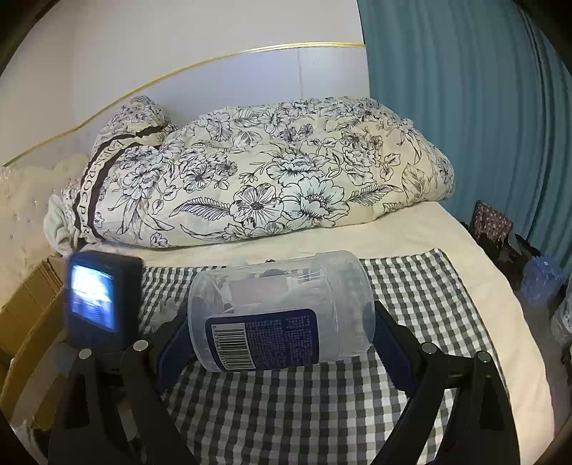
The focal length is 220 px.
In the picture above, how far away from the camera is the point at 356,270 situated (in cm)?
10.8

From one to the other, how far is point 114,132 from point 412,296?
1032mm

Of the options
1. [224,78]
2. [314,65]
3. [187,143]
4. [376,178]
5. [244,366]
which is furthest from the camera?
[224,78]

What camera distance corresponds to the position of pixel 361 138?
0.47m

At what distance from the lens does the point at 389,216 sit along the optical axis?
1.505ft

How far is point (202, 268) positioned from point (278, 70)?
3.252 feet

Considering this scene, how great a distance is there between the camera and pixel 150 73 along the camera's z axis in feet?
2.72

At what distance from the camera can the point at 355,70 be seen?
0.79 metres

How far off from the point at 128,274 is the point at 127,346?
0.05 m

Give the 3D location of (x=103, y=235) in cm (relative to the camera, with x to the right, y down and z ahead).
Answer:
(-48.6, -1.4, 44.0)

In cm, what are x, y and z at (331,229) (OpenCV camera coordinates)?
(9.6, -2.2, 45.7)

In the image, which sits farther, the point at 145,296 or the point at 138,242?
the point at 138,242

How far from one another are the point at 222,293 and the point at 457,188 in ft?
5.22

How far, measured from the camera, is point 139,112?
0.67m

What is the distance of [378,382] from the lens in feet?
0.63

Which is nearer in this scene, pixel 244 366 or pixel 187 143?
pixel 244 366

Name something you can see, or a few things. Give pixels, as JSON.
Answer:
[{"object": "clear jar", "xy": [282, 309]}]

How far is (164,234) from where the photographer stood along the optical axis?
1.413ft
